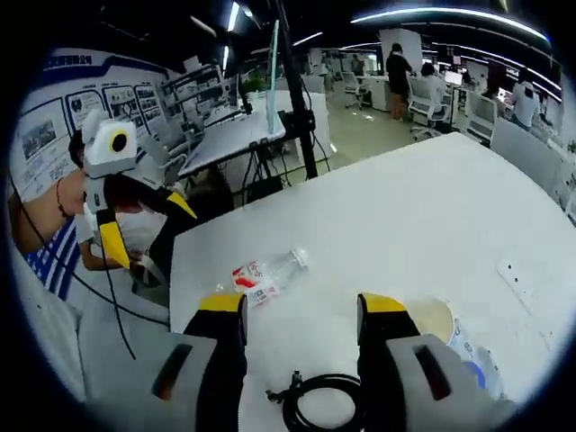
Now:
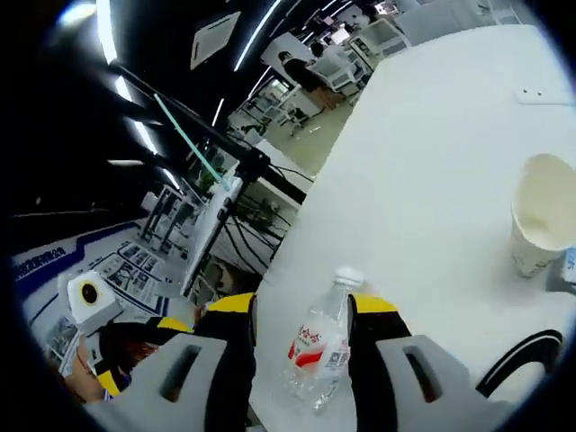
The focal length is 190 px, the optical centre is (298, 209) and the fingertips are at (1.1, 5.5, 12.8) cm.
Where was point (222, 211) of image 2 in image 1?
[255, 143]
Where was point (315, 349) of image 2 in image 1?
[252, 280]
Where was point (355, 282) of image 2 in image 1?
[302, 262]
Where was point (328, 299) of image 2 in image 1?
[279, 258]
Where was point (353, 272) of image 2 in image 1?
[305, 255]
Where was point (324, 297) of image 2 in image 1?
[278, 255]
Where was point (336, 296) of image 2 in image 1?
[283, 259]
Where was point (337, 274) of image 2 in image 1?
[295, 248]
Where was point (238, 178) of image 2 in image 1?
[284, 128]
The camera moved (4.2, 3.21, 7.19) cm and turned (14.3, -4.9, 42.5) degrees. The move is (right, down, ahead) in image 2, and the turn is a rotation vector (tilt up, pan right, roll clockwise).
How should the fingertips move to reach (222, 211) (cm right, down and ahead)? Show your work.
Same point in image 1: (255, 143)
Lens distortion: small
With the camera's turn undone = (255, 143) rotated by (-14.3, 4.9, -42.5) degrees = (257, 227)
Shift in x = 257 - 222 = 35 px
Pixels from centre = 257 - 298 = -41 px
Depth = (focal length * move right - pixels from centre * move ahead) / shift = (190 * 4.2 - (-41) * 7.19) / 35 = (798 - (-294.79)) / 35 = 1092.79 / 35 = 31.2 cm
Right of the camera ≈ -13.1 cm
Down from the camera ≈ 0.3 cm
Offset = (right, down, depth) - fingertips = (-13.1, 0.3, 31.2) - (1.1, 5.5, 12.8) = (-14.2, -5.2, 18.4) cm
Between the fingers? no
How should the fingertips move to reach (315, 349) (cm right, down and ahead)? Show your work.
Same point in image 1: (252, 280)
Lens distortion: large, but it has little effect on this depth
With the camera's turn undone = (252, 280) rotated by (-14.3, 4.9, -42.5) degrees = (349, 345)
Shift in x = 349 - 315 = 34 px
Pixels from centre = 349 - 298 = 51 px
Depth = (focal length * move right - pixels from centre * move ahead) / shift = (190 * 4.2 - 51 * 7.19) / 34 = (798 - 366.69) / 34 = 431.31 / 34 = 12.7 cm
Right of the camera ≈ 1.4 cm
Down from the camera ≈ 11.8 cm
Offset = (right, down, depth) - fingertips = (1.4, 11.8, 12.7) - (1.1, 5.5, 12.8) = (0.3, 6.3, -0.1) cm
Between the fingers? no
